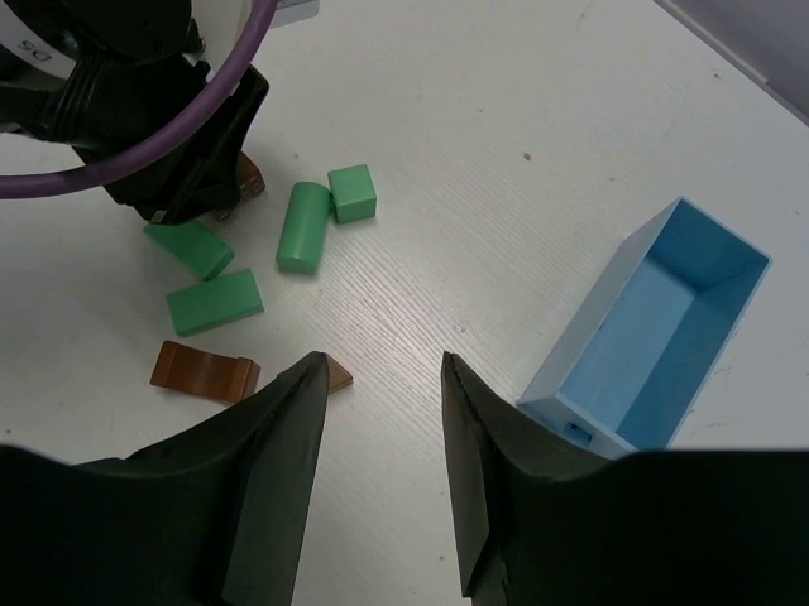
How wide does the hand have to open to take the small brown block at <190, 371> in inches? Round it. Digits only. 1
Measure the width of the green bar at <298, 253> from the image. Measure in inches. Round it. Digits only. 1
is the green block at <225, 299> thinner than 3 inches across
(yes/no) yes
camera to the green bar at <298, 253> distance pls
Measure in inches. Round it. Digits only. 13
